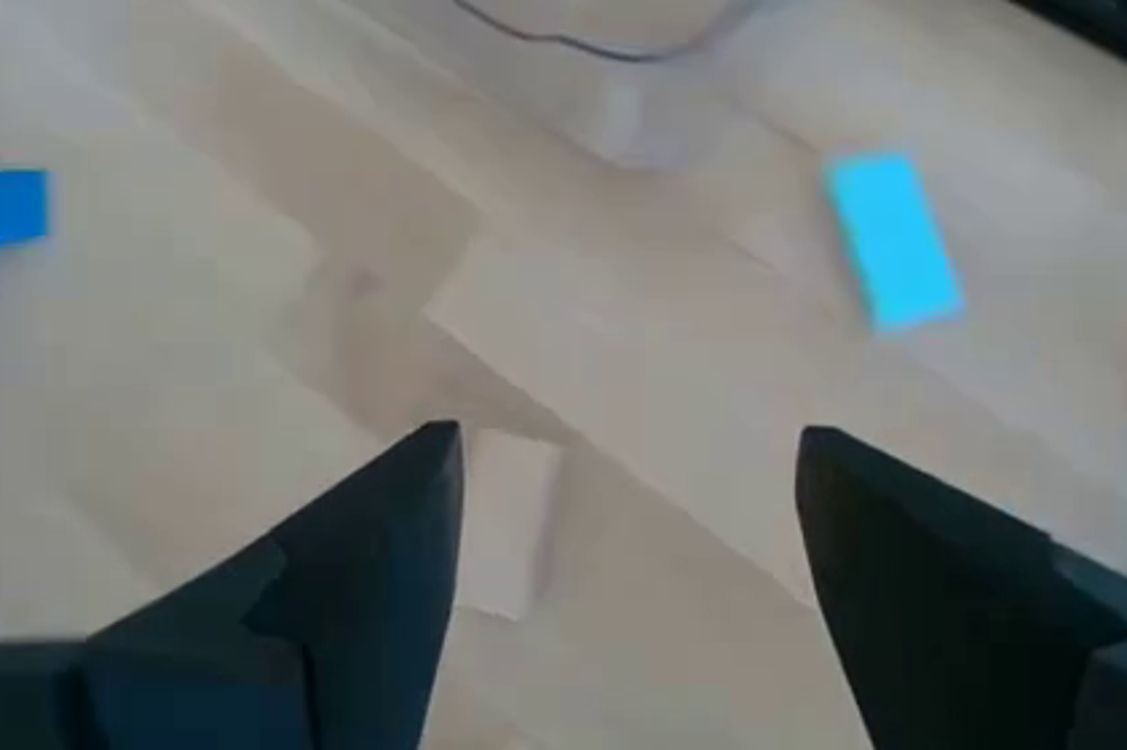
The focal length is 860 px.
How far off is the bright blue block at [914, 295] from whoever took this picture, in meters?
0.320
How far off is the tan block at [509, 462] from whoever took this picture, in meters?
0.324
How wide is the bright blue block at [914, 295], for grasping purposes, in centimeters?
3.1
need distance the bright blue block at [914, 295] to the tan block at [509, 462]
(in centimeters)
16.3
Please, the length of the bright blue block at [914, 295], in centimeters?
6.6
